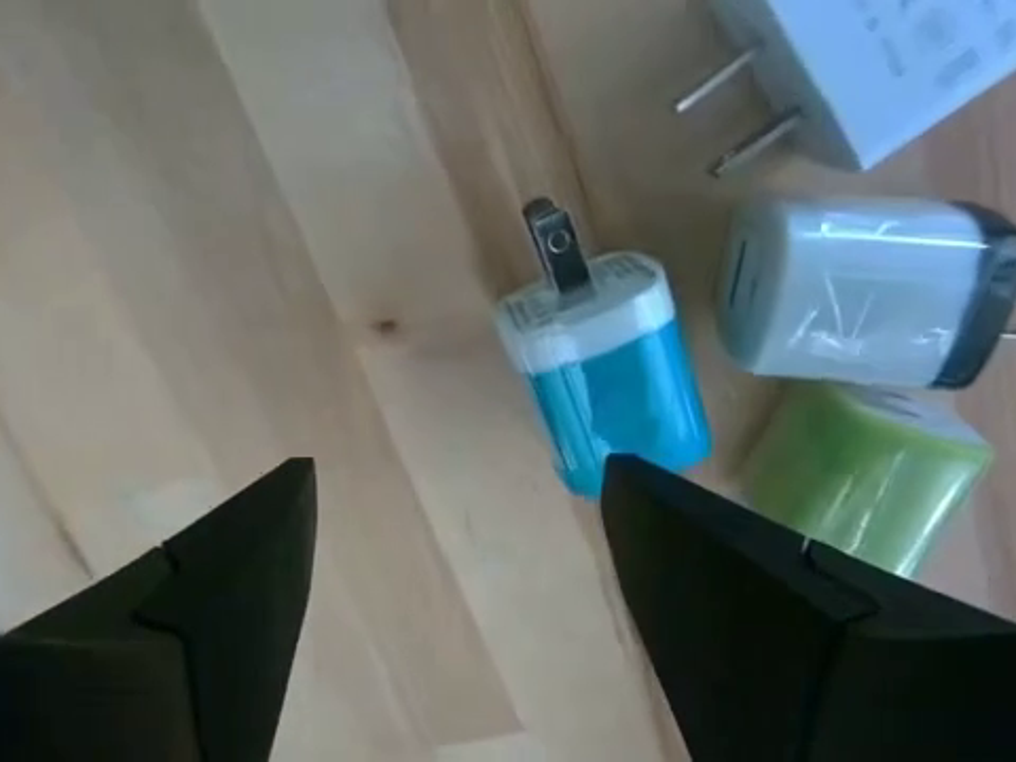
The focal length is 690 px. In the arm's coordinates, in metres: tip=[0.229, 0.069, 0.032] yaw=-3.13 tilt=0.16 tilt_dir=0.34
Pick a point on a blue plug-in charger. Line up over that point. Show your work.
Blue plug-in charger: pixel (606, 386)
Spot straight below the gripper: (490, 385)
Offset right in the image ≈ 0.020 m
Offset up in the image ≈ 0.014 m
Image right, in the arm's axes = (cos(yaw), sin(yaw)) = (cos(-3.13), sin(-3.13)) = (-1.000, -0.012)
Image up, in the arm's axes = (-sin(yaw), cos(yaw)) = (0.012, -1.000)
Move = offset right * image right + offset up * image up = 0.020 * (-1.000, -0.012) + 0.014 * (0.012, -1.000) = (-0.020, -0.014) m
Goal = tip + move = (0.229, 0.069) + (-0.020, -0.014) = (0.209, 0.055) m
Length of the move = sqrt((-0.020)^2 + (-0.014)^2) = 0.024 m
Lined up to begin with (within 0.02 m)? 0.024 >= 0.02, so no
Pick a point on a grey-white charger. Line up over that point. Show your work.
Grey-white charger: pixel (858, 286)
Spot straight below the gripper: (490, 385)
Offset right in the image ≈ 0.056 m
Offset up in the image ≈ 0.031 m
Image right, in the arm's axes = (cos(yaw), sin(yaw)) = (cos(-3.13), sin(-3.13)) = (-1.000, -0.012)
Image up, in the arm's axes = (-sin(yaw), cos(yaw)) = (0.012, -1.000)
Move = offset right * image right + offset up * image up = 0.056 * (-1.000, -0.012) + 0.031 * (0.012, -1.000) = (-0.056, -0.032) m
Goal = tip + move = (0.229, 0.069) + (-0.056, -0.032) = (0.173, 0.037) m
Length of the move = sqrt((-0.056)^2 + (-0.032)^2) = 0.064 m
Lined up to begin with (within 0.02 m)? 0.064 >= 0.02, so no
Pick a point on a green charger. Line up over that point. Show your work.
Green charger: pixel (858, 485)
Spot straight below the gripper: (490, 385)
Offset right in the image ≈ 0.066 m
Offset up in the image ≈ -0.005 m
Image right, in the arm's axes = (cos(yaw), sin(yaw)) = (cos(-3.13), sin(-3.13)) = (-1.000, -0.012)
Image up, in the arm's axes = (-sin(yaw), cos(yaw)) = (0.012, -1.000)
Move = offset right * image right + offset up * image up = 0.066 * (-1.000, -0.012) + (-0.005) * (0.012, -1.000) = (-0.066, 0.004) m
Goal = tip + move = (0.229, 0.069) + (-0.066, 0.004) = (0.163, 0.073) m
Length of the move = sqrt((-0.066)^2 + 0.004^2) = 0.066 m
Lined up to begin with (within 0.02 m)? 0.066 >= 0.02, so no
